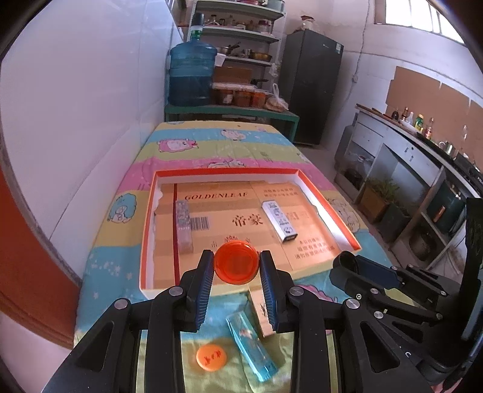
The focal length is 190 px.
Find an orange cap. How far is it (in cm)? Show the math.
Pixel: (236, 263)
Edges: (236, 240), (236, 285)
Span in pixels = 285 - 240 = 45 px
Real span ~ 3.0 cm
Distance = focal length * real span / span in pixels = 190 * 3.0 / 45 = 12.7 cm
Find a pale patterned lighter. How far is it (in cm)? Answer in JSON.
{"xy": [183, 223], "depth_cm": 24.4}
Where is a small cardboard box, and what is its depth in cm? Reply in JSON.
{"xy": [261, 314], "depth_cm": 17.1}
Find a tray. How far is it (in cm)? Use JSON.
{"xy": [322, 203], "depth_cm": 32.3}
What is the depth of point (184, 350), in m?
0.14
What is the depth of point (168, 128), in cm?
60.6
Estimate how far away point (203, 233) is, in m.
0.26
